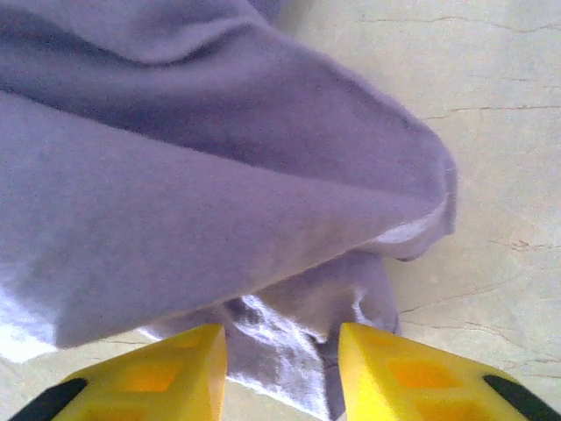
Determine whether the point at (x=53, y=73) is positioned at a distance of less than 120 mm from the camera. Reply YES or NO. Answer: YES
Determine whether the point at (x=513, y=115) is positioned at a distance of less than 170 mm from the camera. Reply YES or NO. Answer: YES
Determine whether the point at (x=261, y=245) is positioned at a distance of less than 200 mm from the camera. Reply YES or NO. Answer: YES
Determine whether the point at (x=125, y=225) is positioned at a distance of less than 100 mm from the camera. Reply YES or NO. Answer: YES
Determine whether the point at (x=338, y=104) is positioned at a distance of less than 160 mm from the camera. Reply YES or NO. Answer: YES
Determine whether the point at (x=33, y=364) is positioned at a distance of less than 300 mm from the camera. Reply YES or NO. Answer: YES
